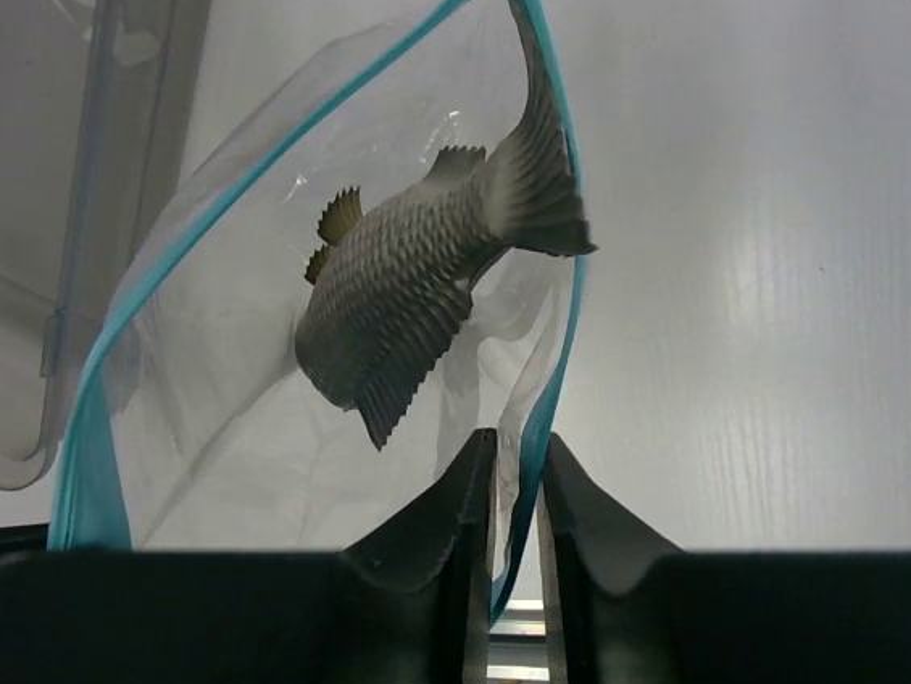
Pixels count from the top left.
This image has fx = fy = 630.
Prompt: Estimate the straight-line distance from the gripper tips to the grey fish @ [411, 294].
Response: ~1.8 inches

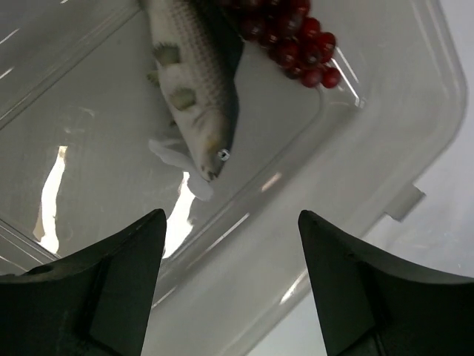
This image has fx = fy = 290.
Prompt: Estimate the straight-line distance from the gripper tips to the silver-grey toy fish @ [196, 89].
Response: ~4.4 inches

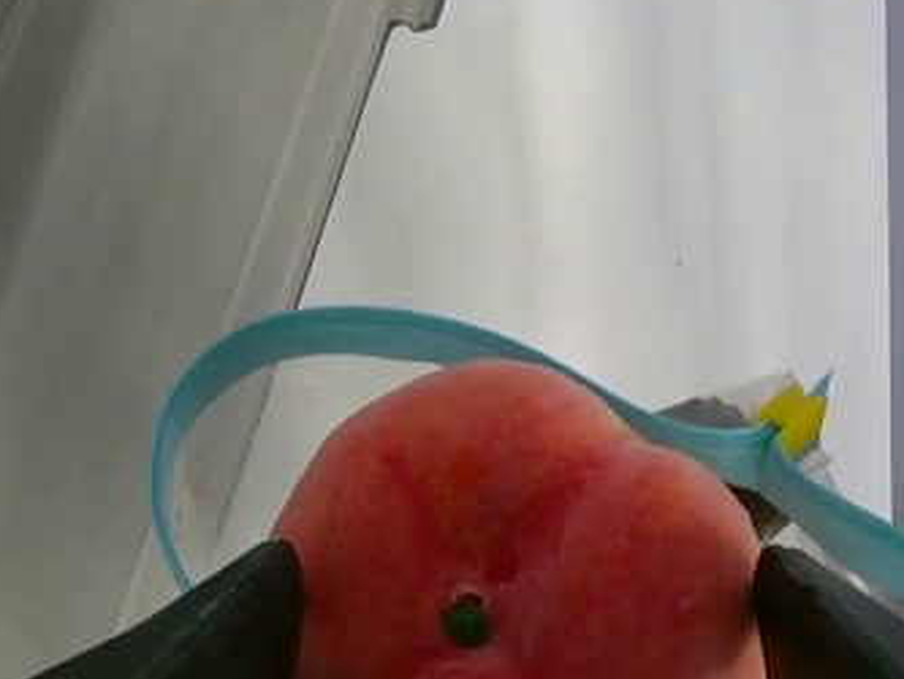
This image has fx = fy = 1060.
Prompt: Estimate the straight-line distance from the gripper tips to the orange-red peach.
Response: ~0.4 inches

